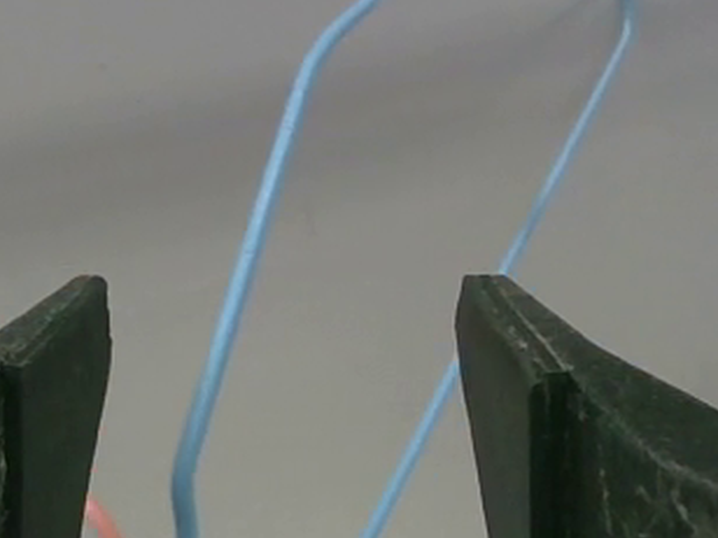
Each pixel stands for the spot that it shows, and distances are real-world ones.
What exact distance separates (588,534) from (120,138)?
350mm

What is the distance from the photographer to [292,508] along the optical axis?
564 mm

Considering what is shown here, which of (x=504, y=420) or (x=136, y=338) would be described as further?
(x=136, y=338)

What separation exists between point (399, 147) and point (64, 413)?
12.52 inches

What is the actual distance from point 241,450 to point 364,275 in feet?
0.447

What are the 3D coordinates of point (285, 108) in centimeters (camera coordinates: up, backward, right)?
(7.2, -40.2, -3.3)

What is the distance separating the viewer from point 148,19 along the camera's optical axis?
14.73 inches

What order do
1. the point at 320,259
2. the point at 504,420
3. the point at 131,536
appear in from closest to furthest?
the point at 504,420 < the point at 320,259 < the point at 131,536

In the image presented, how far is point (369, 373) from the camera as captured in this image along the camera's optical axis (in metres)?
0.507

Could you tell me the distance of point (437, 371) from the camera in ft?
1.683

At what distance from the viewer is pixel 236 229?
0.440m

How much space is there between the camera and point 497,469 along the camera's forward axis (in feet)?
0.436

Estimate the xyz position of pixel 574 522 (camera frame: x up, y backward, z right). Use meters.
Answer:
(-0.025, -0.093, 0.021)

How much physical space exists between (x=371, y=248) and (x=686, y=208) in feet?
0.528

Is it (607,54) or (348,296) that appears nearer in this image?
(607,54)

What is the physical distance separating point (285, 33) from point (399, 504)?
312 millimetres

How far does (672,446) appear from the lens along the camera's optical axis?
82 mm

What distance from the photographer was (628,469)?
0.256ft

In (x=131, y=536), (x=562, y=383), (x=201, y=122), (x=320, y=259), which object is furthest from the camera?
(x=131, y=536)

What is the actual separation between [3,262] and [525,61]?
262 mm

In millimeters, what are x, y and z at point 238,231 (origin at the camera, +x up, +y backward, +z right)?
(18, -441, -58)

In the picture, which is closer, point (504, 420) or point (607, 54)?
point (504, 420)

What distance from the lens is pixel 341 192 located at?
0.436 m
